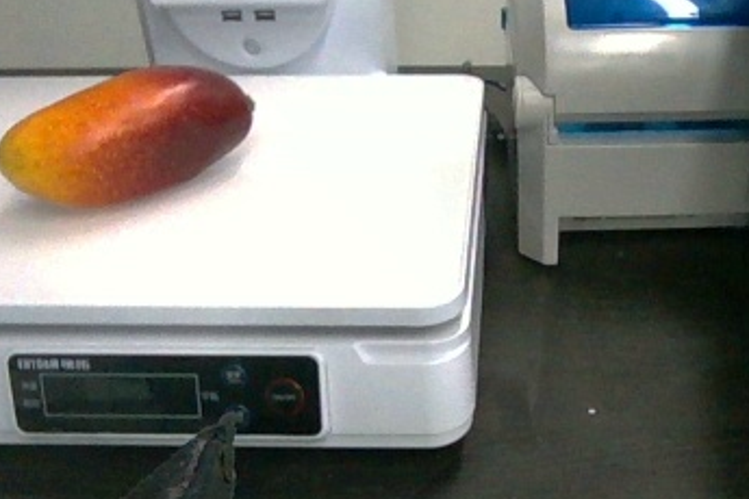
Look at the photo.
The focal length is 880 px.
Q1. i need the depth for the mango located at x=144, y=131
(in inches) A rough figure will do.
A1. 16 inches

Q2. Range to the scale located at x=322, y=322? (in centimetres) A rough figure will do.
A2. 35 centimetres

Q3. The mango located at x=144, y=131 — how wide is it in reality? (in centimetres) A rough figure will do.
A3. 6 centimetres

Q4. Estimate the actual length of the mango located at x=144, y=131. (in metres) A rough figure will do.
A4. 0.11 metres

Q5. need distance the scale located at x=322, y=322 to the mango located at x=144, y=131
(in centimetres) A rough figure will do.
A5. 14 centimetres

